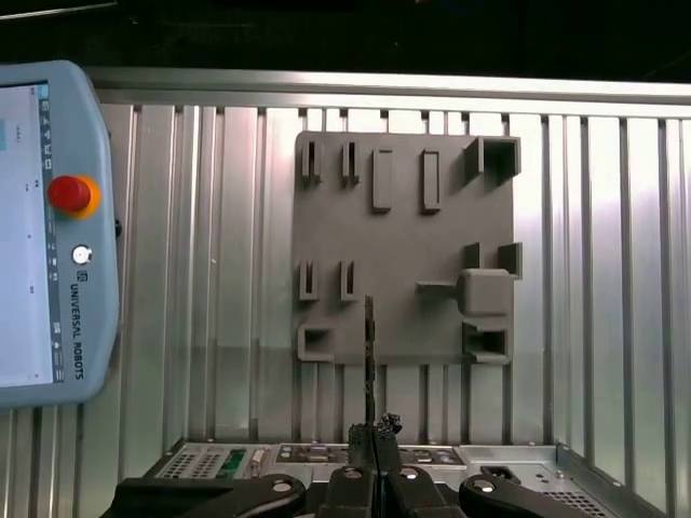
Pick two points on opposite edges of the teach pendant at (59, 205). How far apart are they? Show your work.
Actual size ≈ 29.4 cm
Endpoints: (59, 60), (59, 404)
Size in the image = 404 − 60 = 344 px
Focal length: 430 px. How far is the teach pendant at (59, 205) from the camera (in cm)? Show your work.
Distance from the camera = focal length × actual size ÷ size in the image = 430 × 29.4 ÷ 344 = 36.8 cm
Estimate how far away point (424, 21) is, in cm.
124.5
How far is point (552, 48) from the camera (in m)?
1.261
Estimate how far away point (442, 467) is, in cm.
33.9
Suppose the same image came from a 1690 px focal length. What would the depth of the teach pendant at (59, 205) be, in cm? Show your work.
Distance from the camera = focal length × actual size ÷ size in the image = 1690 × 29.4 ÷ 344 = 144.4 cm
